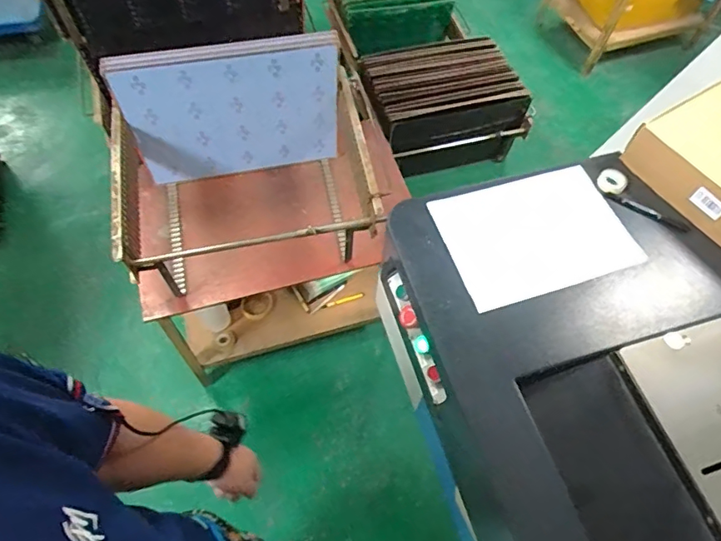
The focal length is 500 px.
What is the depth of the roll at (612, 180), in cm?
87.8
